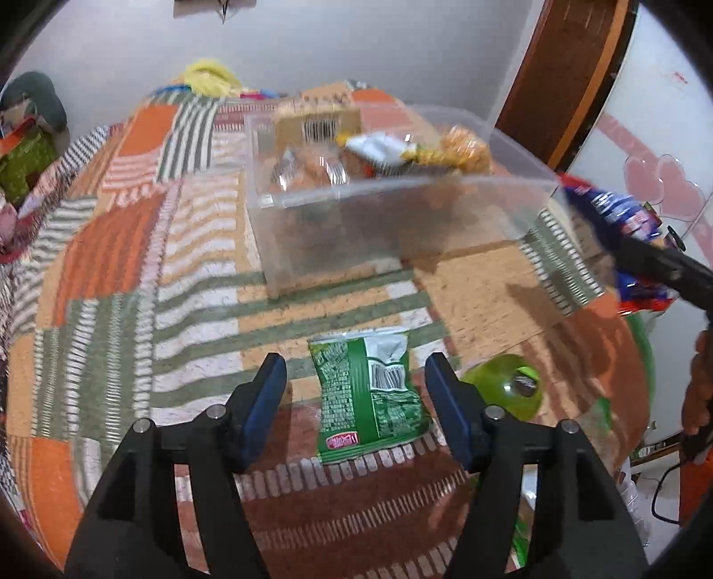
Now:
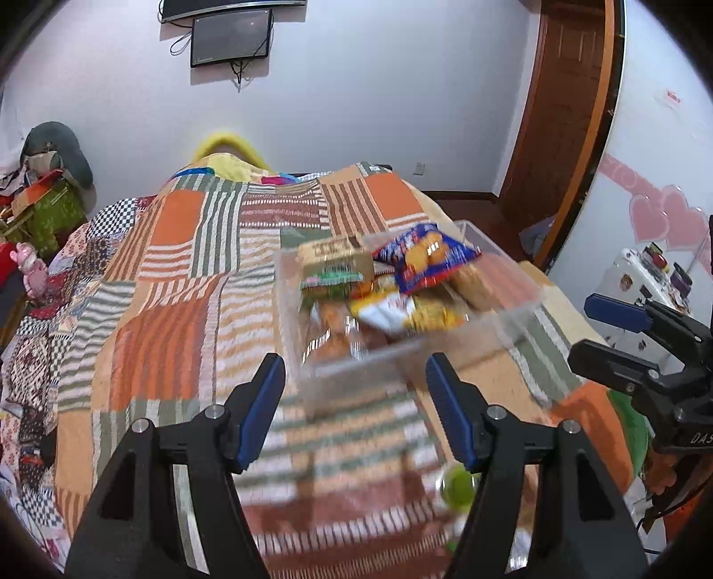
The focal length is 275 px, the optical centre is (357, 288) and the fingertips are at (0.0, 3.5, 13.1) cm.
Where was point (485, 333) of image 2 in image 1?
[493, 213]
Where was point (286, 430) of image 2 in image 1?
[239, 315]
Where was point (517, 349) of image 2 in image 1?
[526, 244]
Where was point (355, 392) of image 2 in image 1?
[333, 264]
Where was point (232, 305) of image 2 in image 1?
[194, 190]
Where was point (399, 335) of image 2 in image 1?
[397, 168]
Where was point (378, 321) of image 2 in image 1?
[369, 152]
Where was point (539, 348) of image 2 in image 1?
[550, 249]
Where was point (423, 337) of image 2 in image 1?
[427, 176]
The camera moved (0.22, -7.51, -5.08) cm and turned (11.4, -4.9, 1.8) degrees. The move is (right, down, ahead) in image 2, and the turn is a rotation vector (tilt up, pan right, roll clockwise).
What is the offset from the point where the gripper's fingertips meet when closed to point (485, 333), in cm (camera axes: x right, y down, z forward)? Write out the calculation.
In image 1: (493, 213)
Lens distortion: too large to triangulate
Estimated depth ≈ 23.5 cm
Right of the camera ≈ 12.0 cm
Down from the camera ≈ 4.2 cm
Offset = (right, down, depth) - fingertips = (12.0, 4.2, 23.5) - (0.0, 3.5, 13.1) = (12.0, 0.7, 10.4) cm
Between the fingers? no
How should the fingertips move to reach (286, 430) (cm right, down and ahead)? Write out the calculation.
In image 1: (239, 315)
Lens distortion: too large to triangulate
Estimated depth ≈ 21.8 cm
Right of the camera ≈ -6.4 cm
Down from the camera ≈ 12.8 cm
Offset = (right, down, depth) - fingertips = (-6.4, 12.8, 21.8) - (0.0, 3.5, 13.1) = (-6.4, 9.3, 8.7) cm
Between the fingers? no
